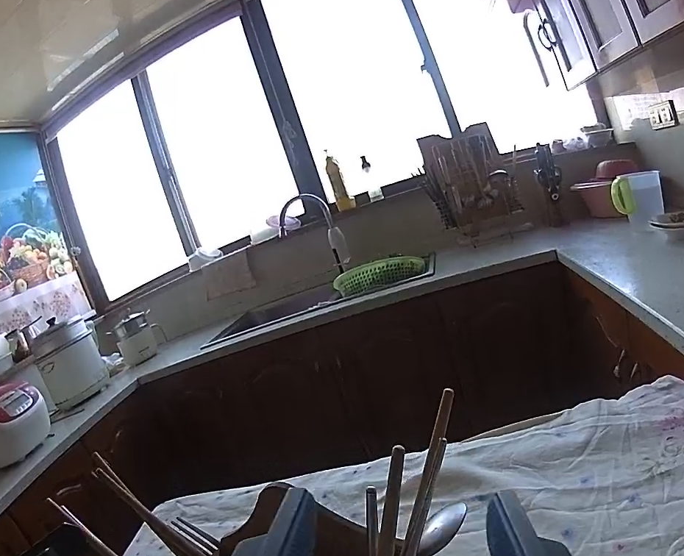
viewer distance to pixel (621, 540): 26.6 cm
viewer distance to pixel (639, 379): 65.4 cm
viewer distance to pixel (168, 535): 22.4 cm
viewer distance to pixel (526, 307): 115.7 cm
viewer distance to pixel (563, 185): 145.9 cm
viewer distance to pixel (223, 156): 203.9 cm
